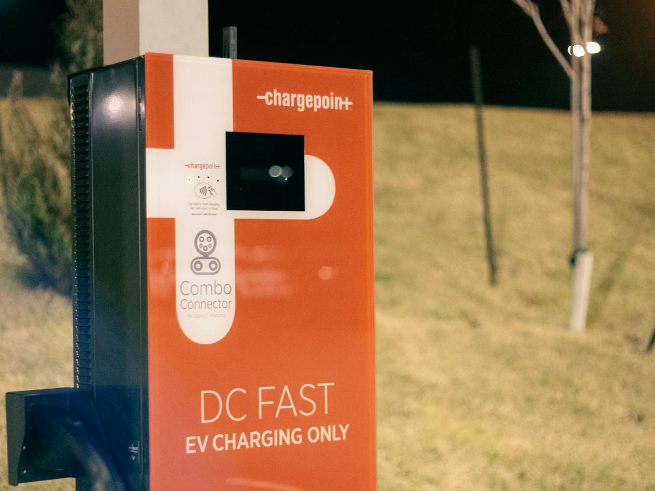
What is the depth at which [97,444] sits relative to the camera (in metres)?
2.29

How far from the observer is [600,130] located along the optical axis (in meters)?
11.9

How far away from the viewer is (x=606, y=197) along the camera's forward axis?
10.2 meters

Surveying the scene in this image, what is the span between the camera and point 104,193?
7.59ft

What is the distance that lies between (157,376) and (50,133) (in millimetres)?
4134

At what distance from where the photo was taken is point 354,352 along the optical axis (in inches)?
98.1

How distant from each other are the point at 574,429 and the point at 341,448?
3.96 metres

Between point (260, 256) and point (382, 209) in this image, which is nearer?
point (260, 256)

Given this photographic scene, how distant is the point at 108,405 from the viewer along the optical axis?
2329mm

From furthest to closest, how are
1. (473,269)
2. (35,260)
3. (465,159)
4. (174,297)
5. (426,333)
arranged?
1. (465,159)
2. (473,269)
3. (426,333)
4. (35,260)
5. (174,297)

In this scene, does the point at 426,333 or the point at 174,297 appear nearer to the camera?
the point at 174,297

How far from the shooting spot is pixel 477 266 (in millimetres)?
8379

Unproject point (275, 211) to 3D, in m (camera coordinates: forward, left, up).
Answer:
(2.38, 0.13, 0.09)

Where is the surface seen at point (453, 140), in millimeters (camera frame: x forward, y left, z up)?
(10916, -1492, 1238)

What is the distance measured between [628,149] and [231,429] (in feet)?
33.2

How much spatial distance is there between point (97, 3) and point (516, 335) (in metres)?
3.99

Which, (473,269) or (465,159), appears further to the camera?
(465,159)

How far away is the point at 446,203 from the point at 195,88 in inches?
284

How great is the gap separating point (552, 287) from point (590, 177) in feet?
9.19

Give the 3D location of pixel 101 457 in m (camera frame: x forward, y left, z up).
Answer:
(2.25, 0.56, -0.53)

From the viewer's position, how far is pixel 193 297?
2251mm

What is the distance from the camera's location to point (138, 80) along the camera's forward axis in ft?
7.20

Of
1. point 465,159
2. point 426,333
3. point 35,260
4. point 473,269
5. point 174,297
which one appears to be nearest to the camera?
point 174,297
